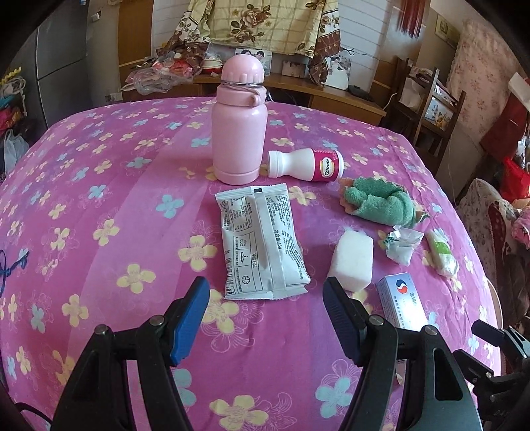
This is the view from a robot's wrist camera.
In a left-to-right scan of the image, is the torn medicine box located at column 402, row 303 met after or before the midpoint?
after
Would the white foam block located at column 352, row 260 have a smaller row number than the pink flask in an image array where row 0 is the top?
no
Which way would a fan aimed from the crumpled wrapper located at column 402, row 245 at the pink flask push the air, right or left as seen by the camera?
left
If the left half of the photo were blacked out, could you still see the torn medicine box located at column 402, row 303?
yes
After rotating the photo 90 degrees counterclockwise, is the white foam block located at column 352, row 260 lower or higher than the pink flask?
higher
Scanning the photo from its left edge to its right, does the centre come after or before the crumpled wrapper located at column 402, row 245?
before
